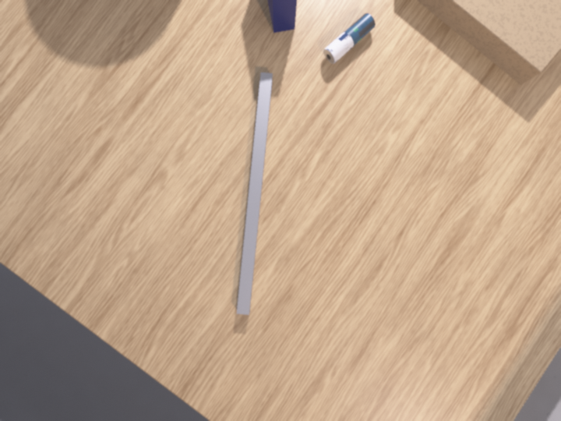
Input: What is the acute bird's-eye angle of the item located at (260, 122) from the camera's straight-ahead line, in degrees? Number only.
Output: 3
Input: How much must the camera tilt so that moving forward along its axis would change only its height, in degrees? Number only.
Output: 4
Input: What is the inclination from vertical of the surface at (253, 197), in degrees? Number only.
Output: 90
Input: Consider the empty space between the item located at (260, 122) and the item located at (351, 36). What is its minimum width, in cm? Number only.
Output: 7.1
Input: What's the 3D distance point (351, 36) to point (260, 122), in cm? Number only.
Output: 15.4
